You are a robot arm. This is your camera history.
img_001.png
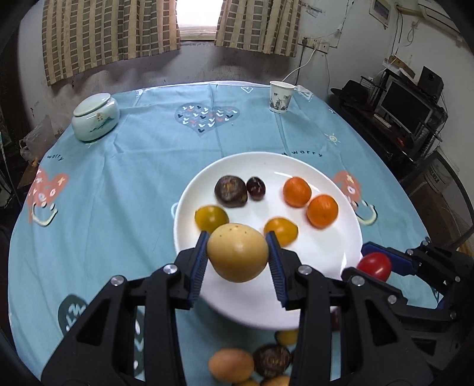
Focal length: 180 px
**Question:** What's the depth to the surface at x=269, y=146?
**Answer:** Roughly 0.366m.

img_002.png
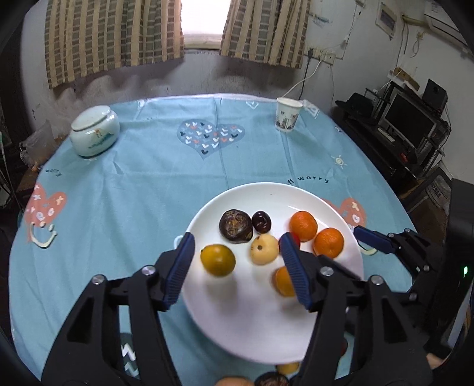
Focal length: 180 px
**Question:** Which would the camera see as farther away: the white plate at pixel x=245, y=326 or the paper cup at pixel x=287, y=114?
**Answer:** The paper cup is the farther one.

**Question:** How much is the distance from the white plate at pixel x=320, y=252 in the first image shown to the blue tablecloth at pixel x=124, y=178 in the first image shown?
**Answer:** Straight line: 0.328m.

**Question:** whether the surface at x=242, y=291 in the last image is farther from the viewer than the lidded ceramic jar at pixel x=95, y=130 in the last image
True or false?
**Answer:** False

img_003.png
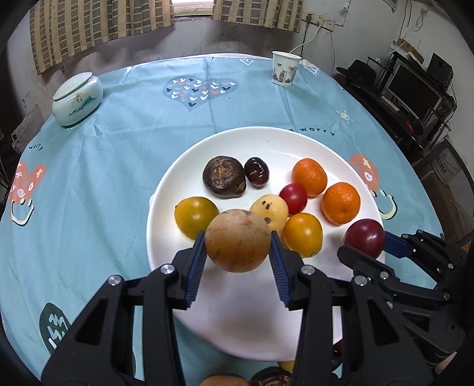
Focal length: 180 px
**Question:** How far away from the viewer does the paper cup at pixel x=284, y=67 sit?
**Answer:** Somewhere near 0.350m.

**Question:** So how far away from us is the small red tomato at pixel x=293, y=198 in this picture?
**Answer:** Maybe 0.176m.

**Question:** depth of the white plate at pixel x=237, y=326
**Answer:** About 0.122m from the camera.

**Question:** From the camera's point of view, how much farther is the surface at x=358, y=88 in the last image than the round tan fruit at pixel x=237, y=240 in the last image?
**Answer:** I'd say 0.752m.

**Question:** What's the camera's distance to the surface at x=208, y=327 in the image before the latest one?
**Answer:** Its depth is about 0.145m.

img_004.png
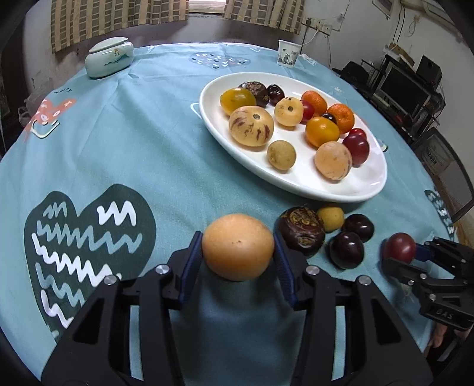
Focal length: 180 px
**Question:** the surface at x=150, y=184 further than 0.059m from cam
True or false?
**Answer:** True

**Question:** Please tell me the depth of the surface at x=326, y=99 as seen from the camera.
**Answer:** It's about 0.267m away.

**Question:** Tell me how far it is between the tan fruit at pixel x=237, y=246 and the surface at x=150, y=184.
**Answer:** ~0.096m

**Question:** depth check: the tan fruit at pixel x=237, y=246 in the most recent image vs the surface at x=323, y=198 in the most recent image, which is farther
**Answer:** That would be the surface at x=323, y=198 in the most recent image.

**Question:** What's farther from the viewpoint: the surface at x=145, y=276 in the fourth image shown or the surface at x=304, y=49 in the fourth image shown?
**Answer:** The surface at x=304, y=49 in the fourth image shown is the farther one.

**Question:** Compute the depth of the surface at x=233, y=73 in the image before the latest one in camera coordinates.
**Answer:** Roughly 0.391m from the viewpoint.

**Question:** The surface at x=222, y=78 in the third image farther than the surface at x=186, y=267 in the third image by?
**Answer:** Around 0.292m deeper.

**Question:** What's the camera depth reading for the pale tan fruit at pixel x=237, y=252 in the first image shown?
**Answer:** I'd say 0.092m.

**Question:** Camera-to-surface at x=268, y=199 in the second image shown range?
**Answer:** Close to 0.283m.

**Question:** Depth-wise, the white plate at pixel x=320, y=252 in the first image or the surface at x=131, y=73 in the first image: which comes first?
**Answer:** The white plate at pixel x=320, y=252 in the first image.

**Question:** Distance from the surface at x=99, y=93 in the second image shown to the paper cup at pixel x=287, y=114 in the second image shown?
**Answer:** They're about 1.079m apart.

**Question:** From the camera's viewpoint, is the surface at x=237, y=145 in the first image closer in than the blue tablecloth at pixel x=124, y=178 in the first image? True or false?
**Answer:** False

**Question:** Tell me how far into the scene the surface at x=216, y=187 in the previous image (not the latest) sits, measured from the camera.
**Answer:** Approximately 0.180m.

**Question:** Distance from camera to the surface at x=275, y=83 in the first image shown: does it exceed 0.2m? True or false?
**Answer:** True

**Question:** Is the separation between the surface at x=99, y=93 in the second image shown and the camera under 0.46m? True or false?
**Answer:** False

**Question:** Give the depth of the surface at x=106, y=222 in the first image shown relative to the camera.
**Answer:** Approximately 0.215m.

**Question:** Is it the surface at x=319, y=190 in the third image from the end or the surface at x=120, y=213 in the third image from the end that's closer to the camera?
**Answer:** It's the surface at x=120, y=213 in the third image from the end.

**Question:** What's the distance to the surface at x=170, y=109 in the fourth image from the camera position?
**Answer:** Close to 0.214m.

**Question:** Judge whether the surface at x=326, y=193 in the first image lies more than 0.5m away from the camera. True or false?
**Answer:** False

